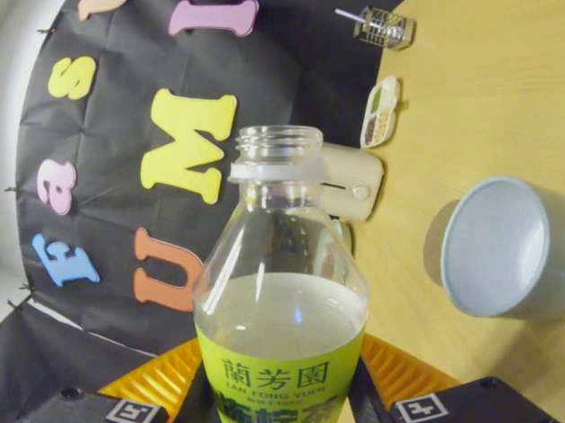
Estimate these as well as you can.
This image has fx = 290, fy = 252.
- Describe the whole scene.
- A gripper with orange fingers is holding an uncapped bottle partly filled with pale liquid above a light wooden surface. A light blue cup and a few smaller items sit on the surface. Behind them, colorful letters are attached to a black backdrop, and the whole view appears turned sideways.
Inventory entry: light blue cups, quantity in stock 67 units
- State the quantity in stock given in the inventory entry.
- The inventory entry gives a quantity of 67 units in stock.
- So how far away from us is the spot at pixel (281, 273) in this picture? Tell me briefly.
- Somewhere near 8.8 centimetres.
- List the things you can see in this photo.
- There is an open bottle held by a gripper, a light blue cup, a small metal grater-like object, a white divided dish, a beige rounded object, and colorful letters on a black backdrop.
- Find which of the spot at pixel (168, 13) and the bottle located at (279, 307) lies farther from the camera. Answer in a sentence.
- The spot at pixel (168, 13) is the farther one.
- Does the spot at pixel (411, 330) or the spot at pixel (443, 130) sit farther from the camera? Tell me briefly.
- The spot at pixel (443, 130), by depth.
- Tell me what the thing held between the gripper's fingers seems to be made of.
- Clear plastic
